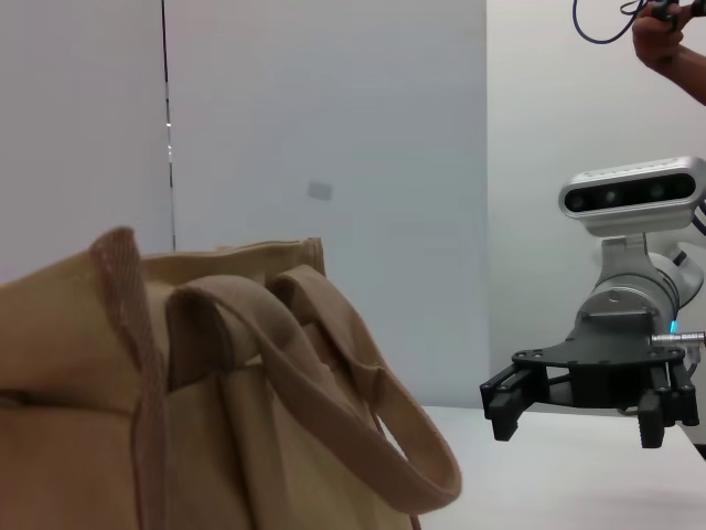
[INFO] point <478, 140> rearward offset from point <29, 309> (cm): 61
[INFO] point <332, 128> rearward offset from point <97, 284> (cm): 64
[INFO] point <29, 309> → point <566, 428> length (cm): 66
